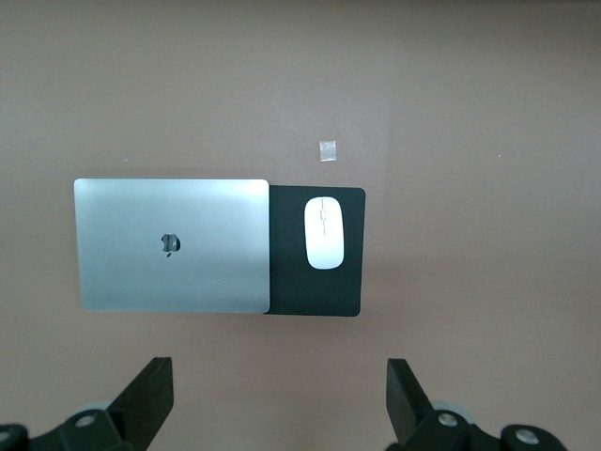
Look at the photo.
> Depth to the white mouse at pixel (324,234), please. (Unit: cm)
57.1 centimetres
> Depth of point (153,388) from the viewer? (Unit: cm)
13.2 centimetres
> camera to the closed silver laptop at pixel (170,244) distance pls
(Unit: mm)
566 millimetres
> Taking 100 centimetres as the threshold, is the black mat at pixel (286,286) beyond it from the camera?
No
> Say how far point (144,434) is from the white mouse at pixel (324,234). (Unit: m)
0.458 metres
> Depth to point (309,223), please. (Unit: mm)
569 millimetres
